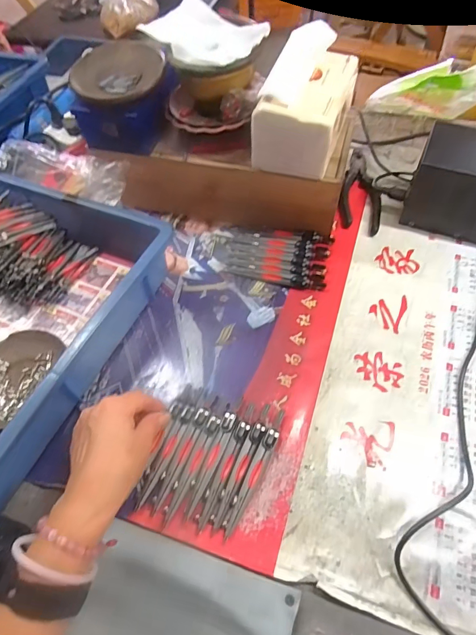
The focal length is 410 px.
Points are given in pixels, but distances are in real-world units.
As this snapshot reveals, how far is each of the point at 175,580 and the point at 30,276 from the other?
0.381 m

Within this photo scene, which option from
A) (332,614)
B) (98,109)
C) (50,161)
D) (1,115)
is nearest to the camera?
(332,614)

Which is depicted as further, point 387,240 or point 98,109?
point 387,240

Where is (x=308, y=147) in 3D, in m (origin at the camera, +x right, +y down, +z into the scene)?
(0.078, -0.188, 0.451)

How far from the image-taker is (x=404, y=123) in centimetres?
69.0

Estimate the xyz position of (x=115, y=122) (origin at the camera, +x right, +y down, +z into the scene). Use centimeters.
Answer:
(-15.0, -23.9, 50.0)

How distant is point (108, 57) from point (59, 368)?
397 mm

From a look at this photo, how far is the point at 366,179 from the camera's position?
611 millimetres

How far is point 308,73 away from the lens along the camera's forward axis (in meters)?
0.447

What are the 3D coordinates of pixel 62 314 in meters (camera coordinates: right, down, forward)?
(-0.220, -0.003, 0.513)

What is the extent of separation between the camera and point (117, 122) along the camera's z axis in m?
0.500

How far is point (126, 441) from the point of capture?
0.337 meters

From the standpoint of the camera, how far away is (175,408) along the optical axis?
0.429 meters

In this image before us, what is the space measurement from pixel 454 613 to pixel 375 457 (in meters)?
0.130

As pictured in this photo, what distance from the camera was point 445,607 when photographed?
33.1cm

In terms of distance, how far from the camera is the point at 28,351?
1.571 ft

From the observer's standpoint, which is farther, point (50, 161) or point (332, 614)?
point (50, 161)

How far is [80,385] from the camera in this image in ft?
1.425

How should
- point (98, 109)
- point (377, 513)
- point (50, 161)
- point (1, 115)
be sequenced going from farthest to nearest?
point (1, 115), point (50, 161), point (98, 109), point (377, 513)

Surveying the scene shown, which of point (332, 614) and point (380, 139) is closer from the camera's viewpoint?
point (332, 614)

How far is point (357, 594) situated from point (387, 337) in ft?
0.848

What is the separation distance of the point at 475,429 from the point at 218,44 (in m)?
0.526

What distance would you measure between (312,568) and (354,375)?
19.3cm
